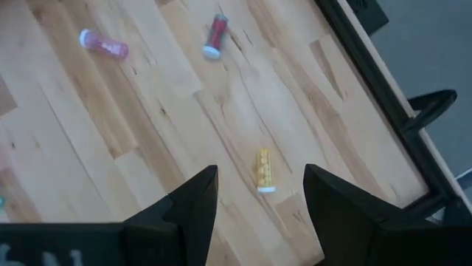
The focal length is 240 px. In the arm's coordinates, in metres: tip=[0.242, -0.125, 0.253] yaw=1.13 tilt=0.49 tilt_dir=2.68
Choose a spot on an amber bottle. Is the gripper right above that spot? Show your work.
Amber bottle: pixel (263, 170)
Where the gripper would land: (244, 168)
Gap right in the picture ≈ 0.029 m
Gap up in the picture ≈ -0.003 m
Picture right, in the arm's axes = (cos(yaw), sin(yaw)) = (cos(1.13), sin(1.13)) = (0.427, 0.904)
Picture up, in the arm's axes = (-sin(yaw), cos(yaw)) = (-0.904, 0.427)
Move = gap right × picture right + gap up × picture up = 0.029 × (0.427, 0.904) + (-0.003) × (-0.904, 0.427) = (0.015, 0.025) m
New position = tip + move = (0.242, -0.125) + (0.015, 0.025) = (0.257, -0.100) m
Distance to move = √(0.015² + 0.025²) = 0.029 m
Lined up (within 0.02 m)? 0.029 ≥ 0.02, so no
